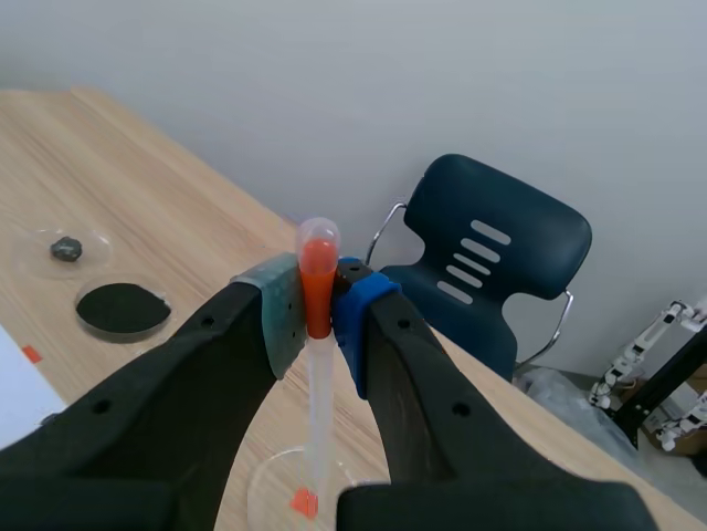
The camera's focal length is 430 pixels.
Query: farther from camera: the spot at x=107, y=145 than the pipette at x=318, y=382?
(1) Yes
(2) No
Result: (1) Yes
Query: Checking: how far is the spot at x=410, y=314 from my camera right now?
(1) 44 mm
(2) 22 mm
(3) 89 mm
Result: (3) 89 mm
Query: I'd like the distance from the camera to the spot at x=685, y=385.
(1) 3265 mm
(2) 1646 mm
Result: (2) 1646 mm
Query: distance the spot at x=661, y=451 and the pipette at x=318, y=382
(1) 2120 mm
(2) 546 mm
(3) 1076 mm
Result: (1) 2120 mm
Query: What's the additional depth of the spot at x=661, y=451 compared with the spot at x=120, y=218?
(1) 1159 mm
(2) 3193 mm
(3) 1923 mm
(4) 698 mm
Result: (1) 1159 mm
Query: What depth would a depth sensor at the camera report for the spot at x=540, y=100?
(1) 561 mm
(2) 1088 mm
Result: (2) 1088 mm
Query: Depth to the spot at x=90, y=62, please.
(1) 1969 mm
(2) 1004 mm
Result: (2) 1004 mm
